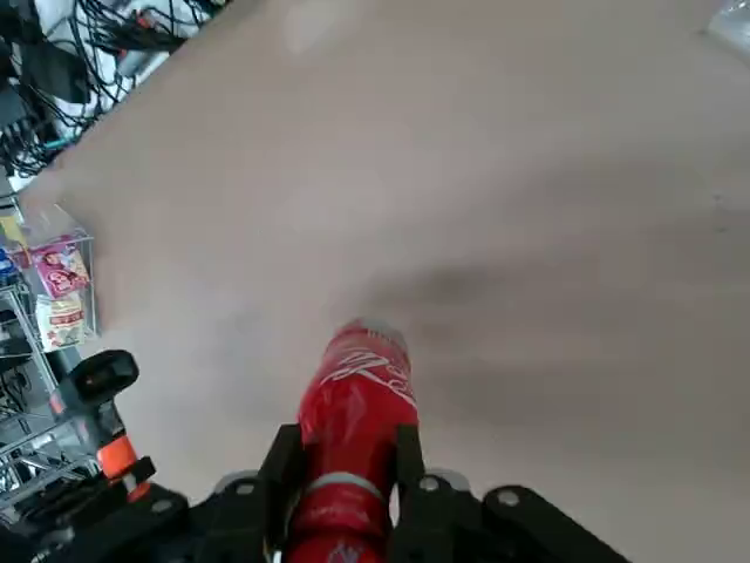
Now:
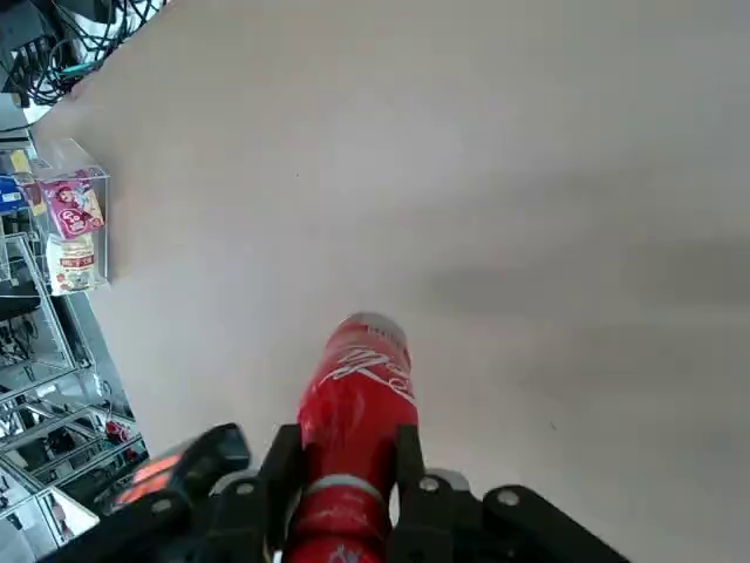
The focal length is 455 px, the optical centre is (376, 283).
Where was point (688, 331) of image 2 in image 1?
[589, 350]
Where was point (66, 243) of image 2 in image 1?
[54, 302]
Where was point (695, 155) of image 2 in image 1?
[571, 206]
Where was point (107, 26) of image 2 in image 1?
[83, 106]
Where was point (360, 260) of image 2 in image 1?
[319, 304]
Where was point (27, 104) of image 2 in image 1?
[13, 175]
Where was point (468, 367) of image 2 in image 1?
[419, 393]
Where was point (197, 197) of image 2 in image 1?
[173, 254]
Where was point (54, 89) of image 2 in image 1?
[37, 161]
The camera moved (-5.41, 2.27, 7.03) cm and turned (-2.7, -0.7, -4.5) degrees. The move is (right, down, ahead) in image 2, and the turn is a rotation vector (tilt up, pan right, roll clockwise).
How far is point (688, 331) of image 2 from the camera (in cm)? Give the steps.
In image 1: (589, 350)
Lens distortion: small
Without the rotation = (589, 350) rotated by (2.7, 0.7, 4.5) degrees = (589, 345)
Parallax in x = 589 - 688 = -99 px
Pixels from centre = 589 - 376 = 213 px
Depth = (focal length · move right - pixels from centre · move ahead) / parallax = (455 · (-5.41) - 213 · 7.03) / (-99) = (-2461.55 - 1497.39) / (-99) = -3958.94 / (-99) = 40.0 cm
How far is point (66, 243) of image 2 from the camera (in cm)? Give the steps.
In image 1: (54, 302)
Lens distortion: small
Without the rotation = (54, 302) rotated by (2.7, 0.7, 4.5) degrees = (62, 256)
Parallax in y = 256 - 243 = 13 px
Pixels from centre = 256 - 283 = -27 px
Depth = (focal length · move down - pixels from centre · move ahead) / parallax = (455 · 2.27 - (-27) · 7.03) / 13 = (1032.85 - (-189.81)) / 13 = 1222.66 / 13 = 94.1 cm
